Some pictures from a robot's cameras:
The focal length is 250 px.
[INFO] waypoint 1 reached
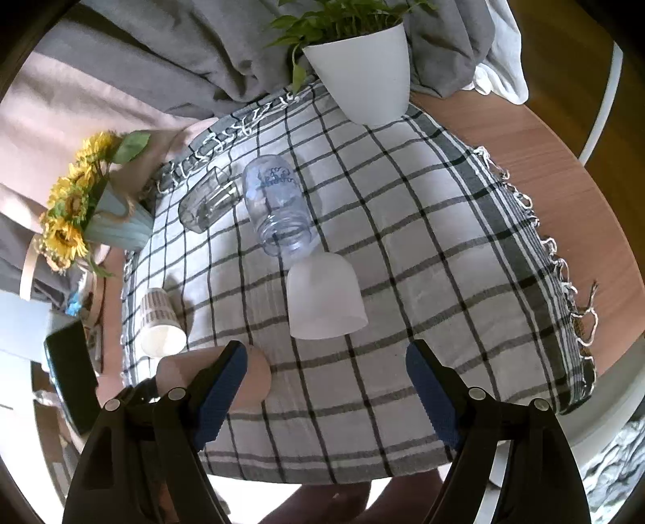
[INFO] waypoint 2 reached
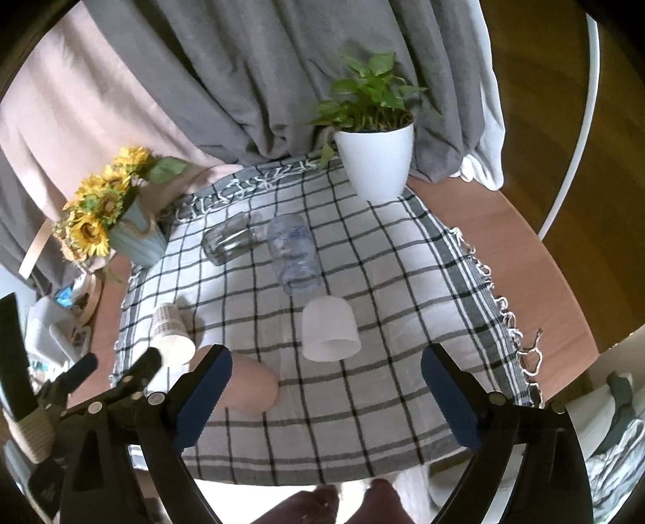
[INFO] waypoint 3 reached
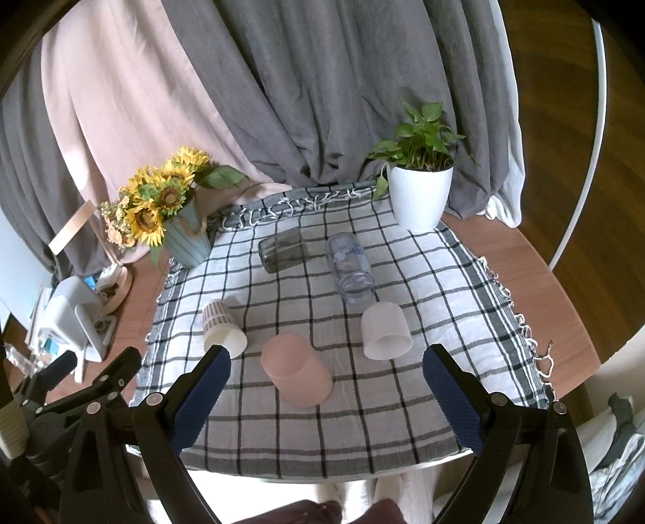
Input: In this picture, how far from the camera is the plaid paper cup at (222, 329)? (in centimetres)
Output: About 34.1 cm.
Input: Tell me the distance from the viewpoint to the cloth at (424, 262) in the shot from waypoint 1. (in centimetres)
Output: Maybe 23.0 cm.
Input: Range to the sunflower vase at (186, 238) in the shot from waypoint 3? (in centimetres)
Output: Depth: 49.0 cm.
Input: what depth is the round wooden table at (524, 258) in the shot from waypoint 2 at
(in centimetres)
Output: 32.1 cm or so.
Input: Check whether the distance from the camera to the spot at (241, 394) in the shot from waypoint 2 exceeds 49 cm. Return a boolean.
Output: False
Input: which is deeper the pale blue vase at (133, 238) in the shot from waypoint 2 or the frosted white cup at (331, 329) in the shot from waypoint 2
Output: The more distant is the pale blue vase.
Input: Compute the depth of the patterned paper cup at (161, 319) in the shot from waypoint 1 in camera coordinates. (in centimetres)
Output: Somewhere near 27.4 cm.
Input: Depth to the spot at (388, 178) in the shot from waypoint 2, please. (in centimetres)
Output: The spot at (388, 178) in the shot from waypoint 2 sits about 39.6 cm away.
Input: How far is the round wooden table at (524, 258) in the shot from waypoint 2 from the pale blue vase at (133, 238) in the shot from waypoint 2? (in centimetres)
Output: Estimated: 75.5 cm.
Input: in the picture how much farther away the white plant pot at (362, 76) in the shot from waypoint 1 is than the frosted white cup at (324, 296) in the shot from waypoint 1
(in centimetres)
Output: 3.2 cm.
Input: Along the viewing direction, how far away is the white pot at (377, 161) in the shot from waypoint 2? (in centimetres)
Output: Approximately 36.4 cm.
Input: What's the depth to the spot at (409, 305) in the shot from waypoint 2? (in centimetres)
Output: It's 32.1 cm away.
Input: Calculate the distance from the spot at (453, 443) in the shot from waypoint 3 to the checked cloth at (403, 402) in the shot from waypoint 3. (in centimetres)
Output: About 9.3 cm.
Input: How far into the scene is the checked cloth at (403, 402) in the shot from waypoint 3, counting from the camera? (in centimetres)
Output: Roughly 28.8 cm from the viewpoint.
